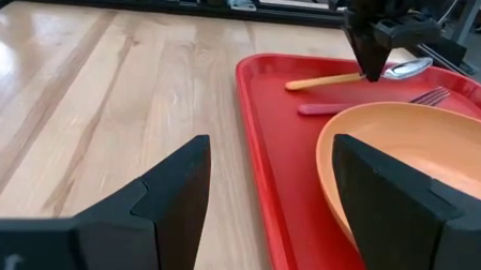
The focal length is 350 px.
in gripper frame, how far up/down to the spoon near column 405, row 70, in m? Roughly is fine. down by 0.08
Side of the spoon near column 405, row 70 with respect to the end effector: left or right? right
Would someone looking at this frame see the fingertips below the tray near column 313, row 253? No
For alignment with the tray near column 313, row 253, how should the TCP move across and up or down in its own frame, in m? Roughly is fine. right by 0.04, down by 0.13
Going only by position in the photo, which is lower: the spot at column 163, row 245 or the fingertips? The spot at column 163, row 245
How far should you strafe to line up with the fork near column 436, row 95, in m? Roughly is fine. right by 0.26
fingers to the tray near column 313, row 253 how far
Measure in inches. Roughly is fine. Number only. 7
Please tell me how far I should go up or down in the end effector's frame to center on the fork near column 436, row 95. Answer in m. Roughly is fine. down by 0.12
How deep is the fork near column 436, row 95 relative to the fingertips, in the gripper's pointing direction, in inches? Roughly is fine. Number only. 14
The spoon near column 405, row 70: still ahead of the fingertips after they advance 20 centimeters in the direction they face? Yes
